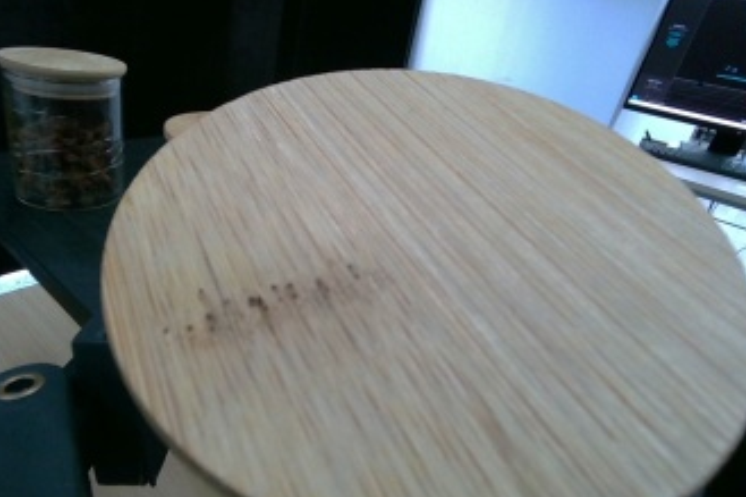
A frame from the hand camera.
Is it wrong to say that the monitor sits left of the jar from the camera's point of view?
[A] yes
[B] no
=> A
For the jar to be kept by the crop, which half of the frame should be trimmed off, left or right?
[A] left
[B] right
=> B
Between the round wooden lid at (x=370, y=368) and the monitor, which would min() with key set to pixel x return, the monitor or the round wooden lid?
[A] the monitor
[B] the round wooden lid
=> B
Does the round wooden lid fail to be farther from the camera than the monitor?
[A] yes
[B] no
=> A
